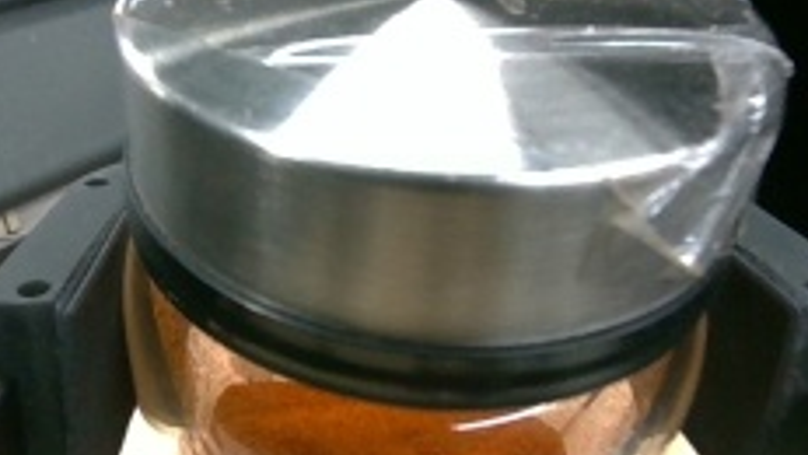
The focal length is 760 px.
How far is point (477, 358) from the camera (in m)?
0.061
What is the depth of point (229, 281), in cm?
6.5
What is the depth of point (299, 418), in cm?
6.7
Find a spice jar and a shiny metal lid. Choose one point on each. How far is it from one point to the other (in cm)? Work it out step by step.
Spice jar: pixel (456, 92), depth ≈ 6.0 cm
Shiny metal lid: pixel (452, 138), depth ≈ 5.7 cm
Difference in the image plane ≈ 0.4 cm
Depth difference = 6.0 - 5.7 = 0.3 cm
Total distance = sqrt(difference in the image plane^2 + depth difference^2) = sqrt(0.4^2 + 0.3^2) = 0.5 cm
